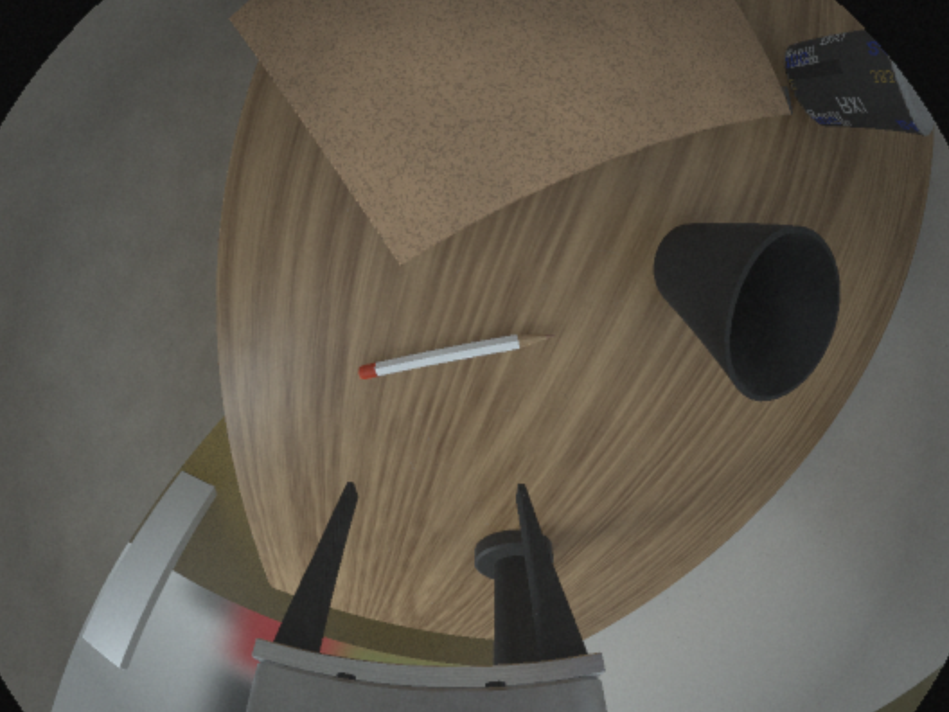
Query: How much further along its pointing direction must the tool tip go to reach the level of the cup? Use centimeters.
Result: 6.4
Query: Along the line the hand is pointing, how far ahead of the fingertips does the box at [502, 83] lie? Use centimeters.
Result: 7.4
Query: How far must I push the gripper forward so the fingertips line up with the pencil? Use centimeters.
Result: 11.6
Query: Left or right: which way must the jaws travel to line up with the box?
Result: right
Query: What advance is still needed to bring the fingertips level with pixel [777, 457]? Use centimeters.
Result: 10.6
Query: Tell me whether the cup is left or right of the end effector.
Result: right
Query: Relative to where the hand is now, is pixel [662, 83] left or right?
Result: right
